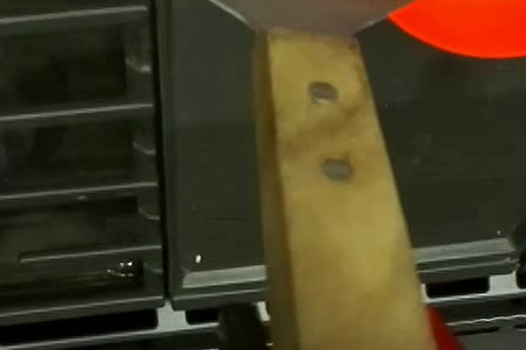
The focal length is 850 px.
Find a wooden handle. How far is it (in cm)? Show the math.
Position in the image: (343, 243)
Endpoints: (269, 312), (417, 276)
Apparent size = sqrt((417 - 269)^2 + (312 - 276)^2) = 152 px
Actual size ≈ 2.8 cm
Distance from the camera = focal length * actual size / apparent size = 850 * 2.8 / 152 = 15.7 cm
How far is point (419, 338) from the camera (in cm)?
14.9
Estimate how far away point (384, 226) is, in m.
0.17
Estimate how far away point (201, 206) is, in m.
0.48
